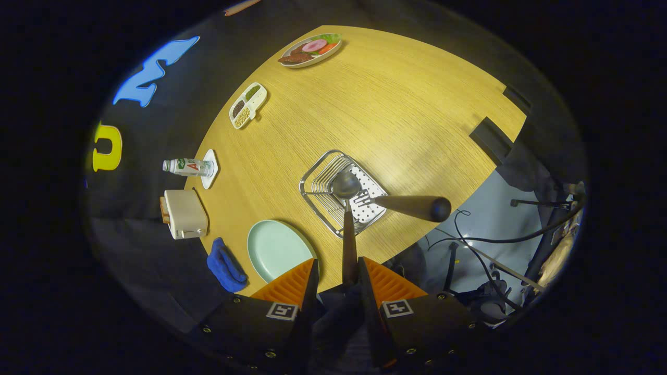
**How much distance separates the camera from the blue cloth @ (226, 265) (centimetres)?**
36.6 cm.

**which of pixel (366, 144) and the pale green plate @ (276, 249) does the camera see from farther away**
The pale green plate @ (276, 249).

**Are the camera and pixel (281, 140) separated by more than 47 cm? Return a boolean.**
False

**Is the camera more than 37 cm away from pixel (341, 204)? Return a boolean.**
False

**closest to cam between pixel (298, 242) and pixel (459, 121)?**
Pixel (459, 121).

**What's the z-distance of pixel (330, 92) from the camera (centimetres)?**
31.7 cm.

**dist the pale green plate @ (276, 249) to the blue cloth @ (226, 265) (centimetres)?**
22.4 cm.

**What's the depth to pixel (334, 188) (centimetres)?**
28.1 cm.

